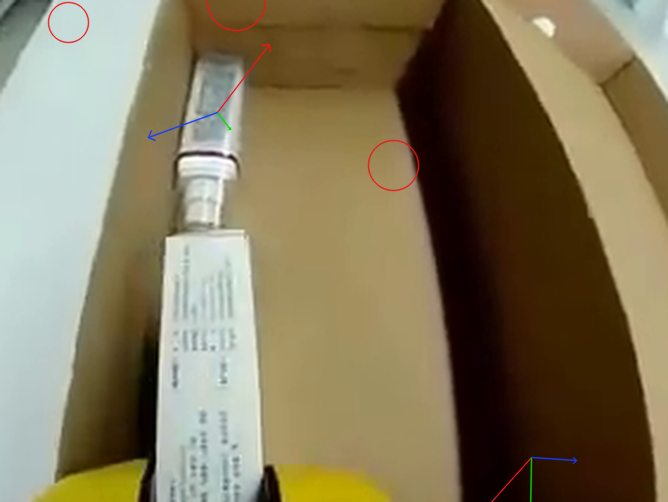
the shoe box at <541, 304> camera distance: 17.6 cm
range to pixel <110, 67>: 30.0 cm
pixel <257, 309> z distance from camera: 21.5 cm
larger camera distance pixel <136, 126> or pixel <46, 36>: Pixel <46, 36>
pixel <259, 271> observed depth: 22.5 cm
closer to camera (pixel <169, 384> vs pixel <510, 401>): Pixel <169, 384>
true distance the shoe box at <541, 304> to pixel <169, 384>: 13.3 cm
